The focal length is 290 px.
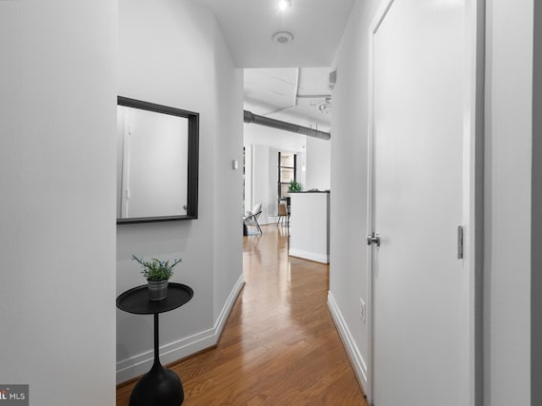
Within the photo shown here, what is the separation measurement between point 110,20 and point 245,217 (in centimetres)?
748

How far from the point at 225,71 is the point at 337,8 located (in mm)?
1066

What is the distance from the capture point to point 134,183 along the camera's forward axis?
5.88 feet

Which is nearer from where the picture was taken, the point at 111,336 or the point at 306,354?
the point at 111,336

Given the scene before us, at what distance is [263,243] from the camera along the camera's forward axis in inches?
255

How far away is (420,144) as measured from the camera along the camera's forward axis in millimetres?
1043

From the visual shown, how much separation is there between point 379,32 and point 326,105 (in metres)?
5.18

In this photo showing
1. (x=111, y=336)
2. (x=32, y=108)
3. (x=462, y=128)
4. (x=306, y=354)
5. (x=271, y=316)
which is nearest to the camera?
(x=32, y=108)

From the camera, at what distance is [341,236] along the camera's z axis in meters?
2.49

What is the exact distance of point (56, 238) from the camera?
72 centimetres

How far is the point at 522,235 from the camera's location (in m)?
0.59

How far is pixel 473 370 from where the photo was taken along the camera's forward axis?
718 millimetres

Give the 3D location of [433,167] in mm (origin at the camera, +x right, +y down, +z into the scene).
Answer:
(536, -116, 949)

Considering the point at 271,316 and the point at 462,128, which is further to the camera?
the point at 271,316

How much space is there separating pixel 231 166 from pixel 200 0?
54.3 inches

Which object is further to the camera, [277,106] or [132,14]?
[277,106]

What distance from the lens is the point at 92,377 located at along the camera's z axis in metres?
0.86

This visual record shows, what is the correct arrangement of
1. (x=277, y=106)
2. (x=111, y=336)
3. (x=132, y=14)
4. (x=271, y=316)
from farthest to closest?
(x=277, y=106)
(x=271, y=316)
(x=132, y=14)
(x=111, y=336)

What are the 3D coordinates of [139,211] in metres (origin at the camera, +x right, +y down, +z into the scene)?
(-0.82, 0.05, 1.78)

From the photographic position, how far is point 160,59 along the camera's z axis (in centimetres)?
184

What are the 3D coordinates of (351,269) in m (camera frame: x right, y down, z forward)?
(0.59, 0.49, 2.10)

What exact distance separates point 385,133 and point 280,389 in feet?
5.05

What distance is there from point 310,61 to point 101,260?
277 centimetres
